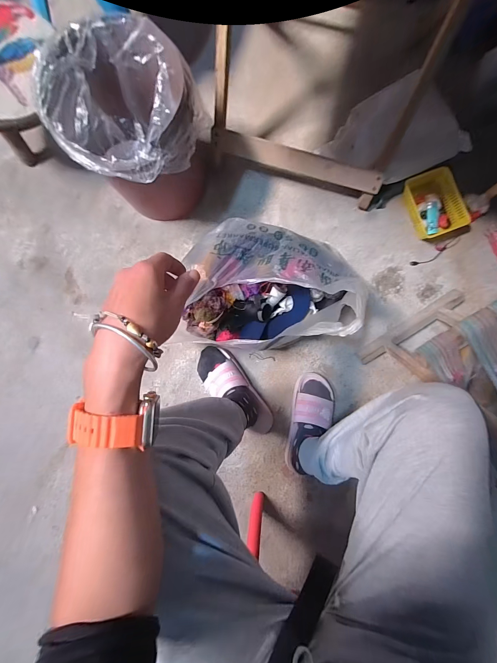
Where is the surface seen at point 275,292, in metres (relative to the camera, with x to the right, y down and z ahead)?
(0.065, -0.088, 0.658)

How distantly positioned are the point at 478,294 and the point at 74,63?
986 mm

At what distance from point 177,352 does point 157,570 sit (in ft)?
1.737

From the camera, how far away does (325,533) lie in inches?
26.71

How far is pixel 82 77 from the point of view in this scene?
551 millimetres

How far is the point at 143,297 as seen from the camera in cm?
24.0

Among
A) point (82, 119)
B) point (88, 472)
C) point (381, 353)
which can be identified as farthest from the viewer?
point (381, 353)

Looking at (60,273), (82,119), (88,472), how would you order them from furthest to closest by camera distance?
(60,273)
(82,119)
(88,472)

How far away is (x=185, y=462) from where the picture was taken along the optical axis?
0.311 metres

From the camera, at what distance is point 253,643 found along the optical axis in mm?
298

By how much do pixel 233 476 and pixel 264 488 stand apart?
85mm

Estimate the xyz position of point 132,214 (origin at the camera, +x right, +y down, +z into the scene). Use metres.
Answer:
(-0.303, -0.305, 0.768)

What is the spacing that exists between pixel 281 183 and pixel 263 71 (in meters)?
0.301

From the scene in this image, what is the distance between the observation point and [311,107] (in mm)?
760

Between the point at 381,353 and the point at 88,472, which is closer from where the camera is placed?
the point at 88,472

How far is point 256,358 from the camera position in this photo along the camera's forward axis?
0.717 meters

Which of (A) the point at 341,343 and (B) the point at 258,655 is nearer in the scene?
(B) the point at 258,655

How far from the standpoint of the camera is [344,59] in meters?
0.756

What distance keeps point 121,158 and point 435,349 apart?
2.017 ft

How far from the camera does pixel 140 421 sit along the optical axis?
0.220 metres

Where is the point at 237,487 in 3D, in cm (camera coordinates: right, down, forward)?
(-2.5, 39.4, 69.1)

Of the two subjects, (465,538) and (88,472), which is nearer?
(88,472)

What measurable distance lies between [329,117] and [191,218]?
0.459m
